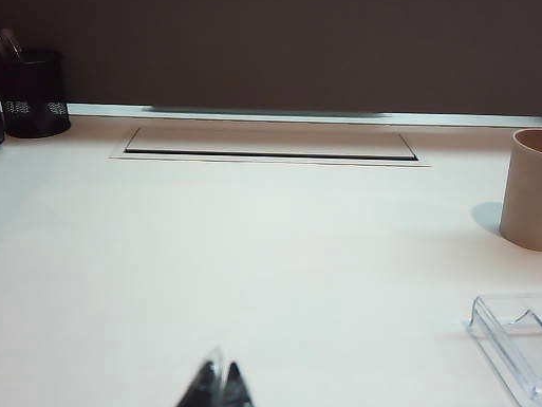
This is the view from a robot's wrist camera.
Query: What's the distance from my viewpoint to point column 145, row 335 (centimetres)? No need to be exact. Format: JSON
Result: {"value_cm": 32}
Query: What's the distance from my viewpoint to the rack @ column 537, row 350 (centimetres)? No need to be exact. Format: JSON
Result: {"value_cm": 32}
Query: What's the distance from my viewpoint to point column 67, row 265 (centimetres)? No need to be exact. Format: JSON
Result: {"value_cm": 38}
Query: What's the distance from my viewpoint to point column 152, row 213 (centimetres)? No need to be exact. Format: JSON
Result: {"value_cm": 46}
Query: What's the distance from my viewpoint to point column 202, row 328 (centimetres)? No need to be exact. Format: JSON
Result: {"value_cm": 33}
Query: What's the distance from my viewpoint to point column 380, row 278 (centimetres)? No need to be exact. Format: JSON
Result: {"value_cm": 39}
